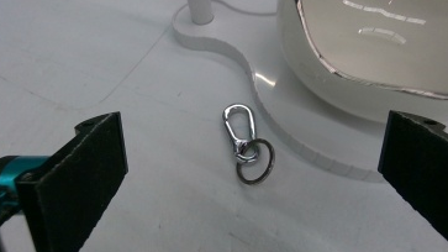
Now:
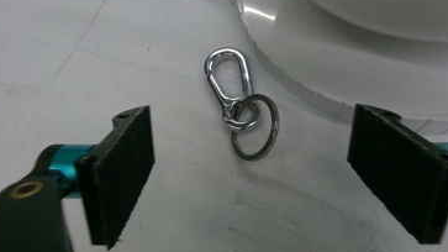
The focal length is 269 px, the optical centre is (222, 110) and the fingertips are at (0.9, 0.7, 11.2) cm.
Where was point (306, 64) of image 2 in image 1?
[296, 123]
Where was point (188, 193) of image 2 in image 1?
[200, 204]
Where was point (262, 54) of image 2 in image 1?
[265, 112]
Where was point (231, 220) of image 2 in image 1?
[231, 228]
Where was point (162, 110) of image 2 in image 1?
[185, 141]
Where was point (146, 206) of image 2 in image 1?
[165, 211]
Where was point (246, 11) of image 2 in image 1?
[257, 81]
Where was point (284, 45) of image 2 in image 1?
[282, 108]
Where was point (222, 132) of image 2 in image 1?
[230, 163]
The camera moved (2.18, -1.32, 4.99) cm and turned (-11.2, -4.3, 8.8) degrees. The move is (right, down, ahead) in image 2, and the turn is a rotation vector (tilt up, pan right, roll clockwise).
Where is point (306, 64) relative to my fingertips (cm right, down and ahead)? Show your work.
Match in image 1: (296, 123)
Lens distortion: small
With the camera's turn undone = (296, 123) rotated by (11.2, 4.3, -8.8) degrees = (316, 56)
Disparity in x = 316 − 306 = 10 px
Pixels from centre = 316 − 222 = 94 px
Depth = (focal length × move right − pixels from centre × move ahead) / disparity = (269 × 2.18 − 94 × 4.99) / 10 = (586.42 − 469.06) / 10 = 117.36 / 10 = 11.7 cm
Right of the camera = (x − centre x) × depth / focal length = (306 − 222) × 11.7 / 269 = 3.7 cm
Down from the camera = (y − centre y) × depth / focal length = (64 − 110) × 11.7 / 269 = -2.0 cm
Offset = (right, down, depth) − fingertips = (3.7, -2.0, 11.7) − (0.9, 0.7, 11.2) = (2.8, -2.7, 0.5) cm
Between the fingers? no
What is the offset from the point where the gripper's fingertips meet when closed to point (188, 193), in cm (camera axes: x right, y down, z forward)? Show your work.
Match in image 1: (200, 204)
Lens distortion: small
With the camera's turn undone = (200, 204) rotated by (11.2, 4.3, -8.8) degrees = (231, 149)
Disparity in y = 149 − 193 = -44 px
Pixels from centre = 149 − 110 = 39 px
Depth = (focal length × move down − pixels from centre × move ahead) / disparity = (269 × (-1.32) − 39 × 4.99) / (-44) = (-355.08 − 194.61) / (-44) = -549.69 / (-44) = 12.5 cm
Right of the camera = (x − centre x) × depth / focal length = (188 − 222) × 12.5 / 269 = -1.6 cm
Down from the camera = (y − centre y) × depth / focal length = (193 − 110) × 12.5 / 269 = 3.9 cm
Offset = (right, down, depth) − fingertips = (-1.6, 3.9, 12.5) − (0.9, 0.7, 11.2) = (-2.5, 3.2, 1.3) cm
Between the fingers? no
